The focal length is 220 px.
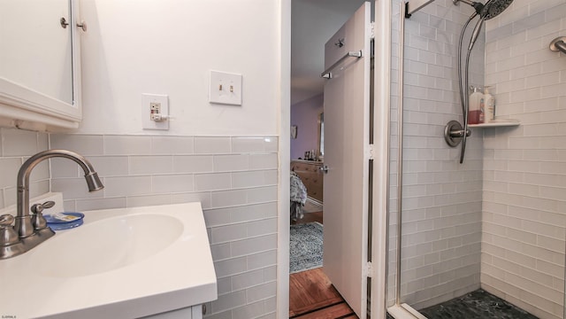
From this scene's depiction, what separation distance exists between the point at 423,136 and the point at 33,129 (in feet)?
5.90

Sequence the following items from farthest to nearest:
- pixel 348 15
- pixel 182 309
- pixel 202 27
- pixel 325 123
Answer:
pixel 348 15
pixel 325 123
pixel 202 27
pixel 182 309

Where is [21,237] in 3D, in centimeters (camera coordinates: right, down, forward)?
(-59, 18, 49)

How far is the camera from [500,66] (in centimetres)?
142

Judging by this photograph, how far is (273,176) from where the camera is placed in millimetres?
1095

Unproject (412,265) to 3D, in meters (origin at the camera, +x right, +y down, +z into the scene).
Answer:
(0.83, 0.68, 1.41)

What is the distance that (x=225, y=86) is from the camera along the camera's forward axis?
975 millimetres

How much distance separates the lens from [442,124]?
1.41 meters

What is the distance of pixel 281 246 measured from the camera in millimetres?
1101

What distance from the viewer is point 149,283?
38cm

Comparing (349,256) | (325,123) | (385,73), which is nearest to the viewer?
(385,73)

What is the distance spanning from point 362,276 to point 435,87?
128cm

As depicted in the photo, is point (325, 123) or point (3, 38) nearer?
point (3, 38)

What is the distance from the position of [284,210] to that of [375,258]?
28.4 inches

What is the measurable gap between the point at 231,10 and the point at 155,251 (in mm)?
1017

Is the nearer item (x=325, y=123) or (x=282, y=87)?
(x=282, y=87)

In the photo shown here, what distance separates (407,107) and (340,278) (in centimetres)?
129

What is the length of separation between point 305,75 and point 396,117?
302 cm

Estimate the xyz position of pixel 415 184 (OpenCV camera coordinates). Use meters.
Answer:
(0.83, 0.16, 1.38)

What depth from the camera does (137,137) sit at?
871mm

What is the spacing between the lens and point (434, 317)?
138cm

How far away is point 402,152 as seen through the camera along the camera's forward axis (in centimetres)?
134

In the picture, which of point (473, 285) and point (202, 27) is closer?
point (202, 27)
